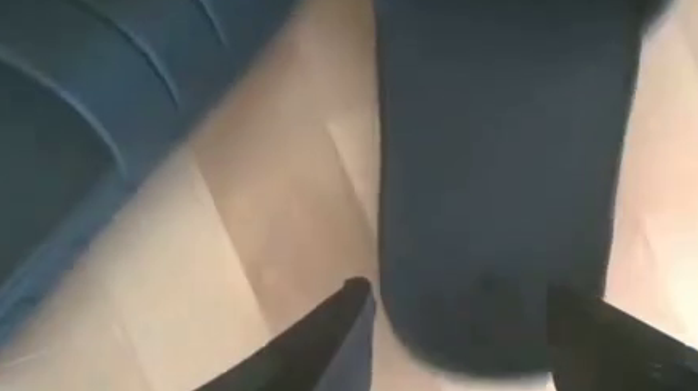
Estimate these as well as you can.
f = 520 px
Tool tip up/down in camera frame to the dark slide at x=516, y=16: up
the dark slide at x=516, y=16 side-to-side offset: right 1.0 inches
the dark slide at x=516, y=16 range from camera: 7.3 inches
